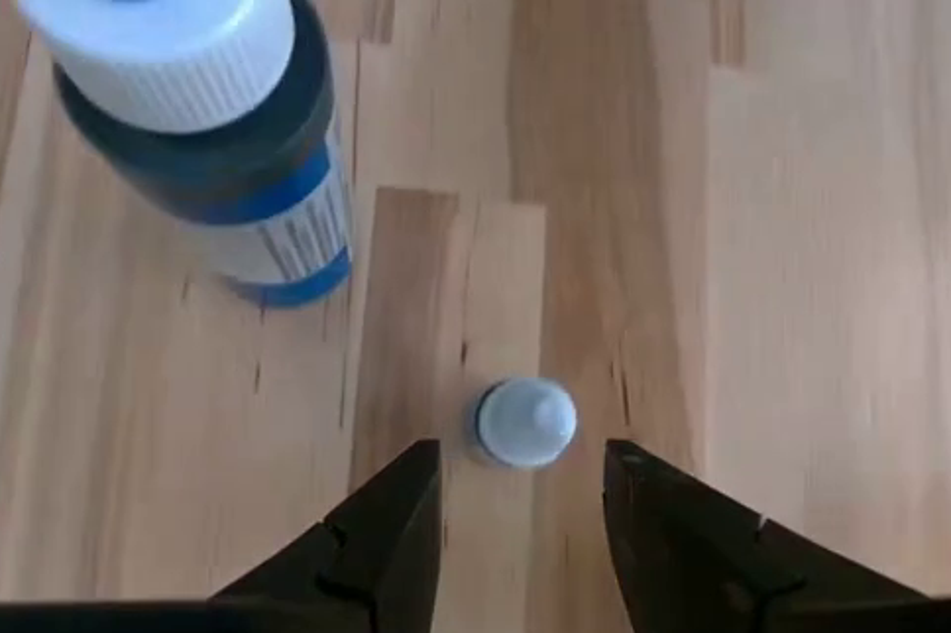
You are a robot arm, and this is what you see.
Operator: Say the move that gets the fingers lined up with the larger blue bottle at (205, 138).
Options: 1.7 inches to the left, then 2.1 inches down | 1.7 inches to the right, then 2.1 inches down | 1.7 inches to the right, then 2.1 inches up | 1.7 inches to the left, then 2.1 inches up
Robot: 1.7 inches to the left, then 2.1 inches up
